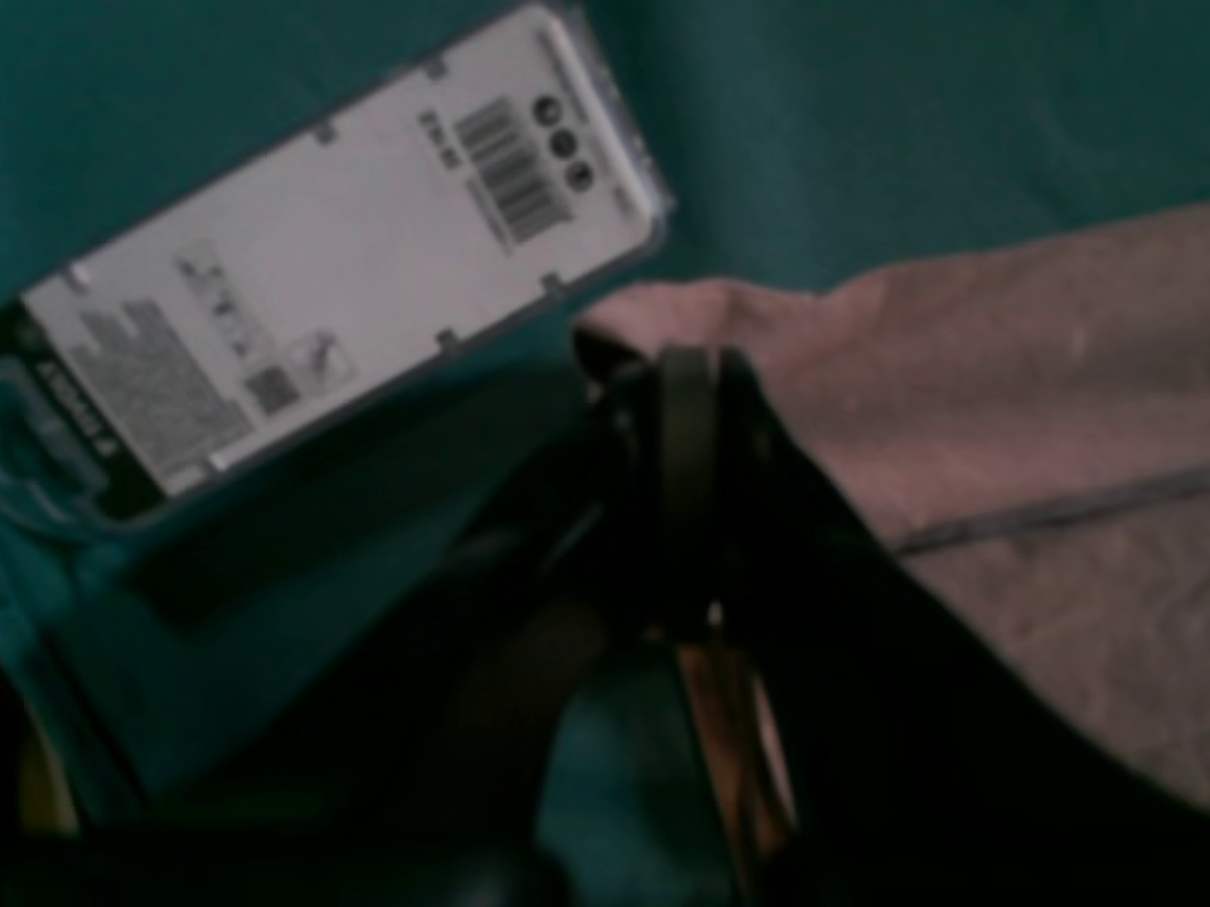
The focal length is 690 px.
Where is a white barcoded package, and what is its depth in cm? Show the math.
Pixel: (329, 252)
Edges: (34, 430), (624, 105)
Span in the image = √((624 − 34)² + (430 − 105)²) = 674 px
True span ≈ 12.9 cm
Distance from the camera = focal length × true span / span in the image = 690 × 12.9 / 674 = 13.2 cm
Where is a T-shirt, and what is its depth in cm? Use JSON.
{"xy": [1185, 379], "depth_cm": 14.6}
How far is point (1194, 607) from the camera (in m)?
0.156
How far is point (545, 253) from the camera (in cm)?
12.5
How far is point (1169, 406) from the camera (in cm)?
14.8
